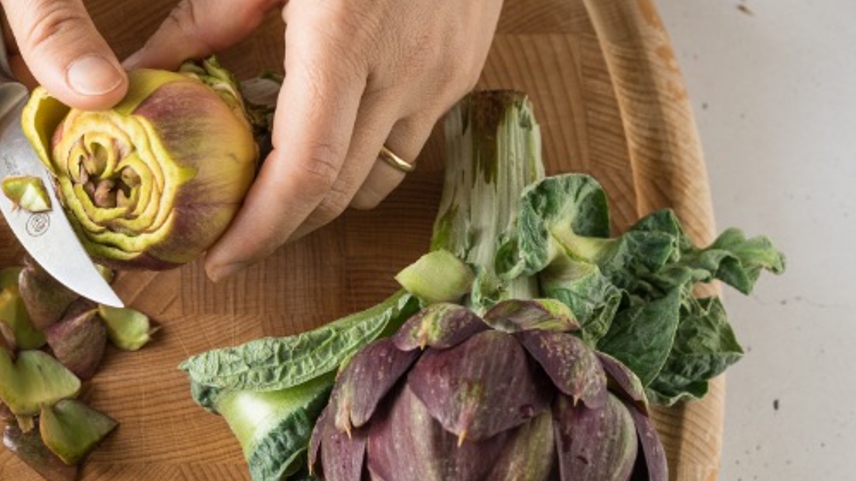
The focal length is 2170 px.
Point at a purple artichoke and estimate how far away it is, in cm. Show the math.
Location: (487, 454)
Endpoints: (311, 440), (666, 468)
Apparent size = sqrt((666 - 311)^2 + (468 - 440)^2) = 356 px
Physical size: about 9.7 cm
Depth = focal length * physical size / apparent size = 2170 * 9.7 / 356 = 59.1 cm
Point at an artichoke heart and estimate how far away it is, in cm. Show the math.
Location: (148, 165)
Endpoints: (48, 167), (255, 162)
Apparent size = sqrt((255 - 48)^2 + (167 - 162)^2) = 207 px
Physical size: about 6.0 cm
Depth = focal length * physical size / apparent size = 2170 * 6.0 / 207 = 62.9 cm
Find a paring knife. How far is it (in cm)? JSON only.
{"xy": [26, 162], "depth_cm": 64.8}
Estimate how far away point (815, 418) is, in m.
0.715
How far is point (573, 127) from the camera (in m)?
0.710
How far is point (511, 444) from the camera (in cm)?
58.8
